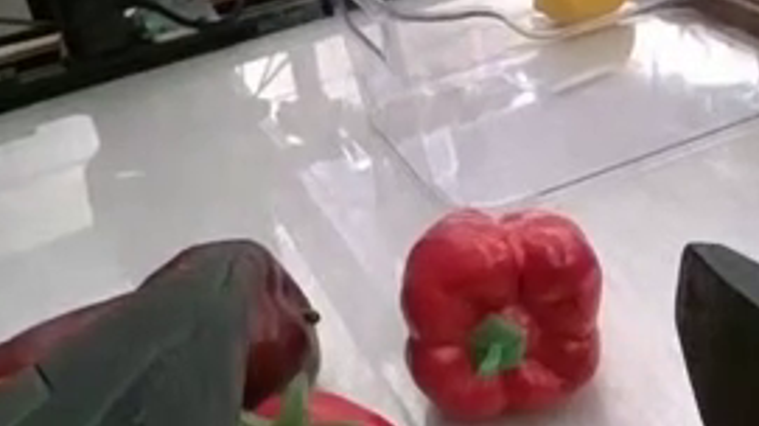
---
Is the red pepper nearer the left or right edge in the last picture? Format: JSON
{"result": "right"}

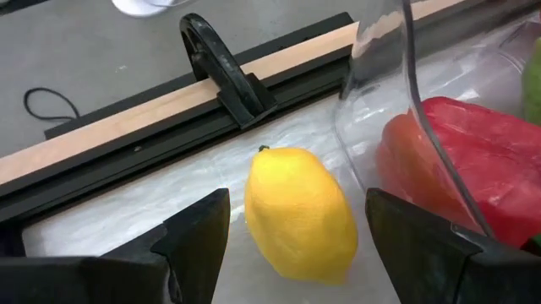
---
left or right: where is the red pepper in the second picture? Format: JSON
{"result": "right"}

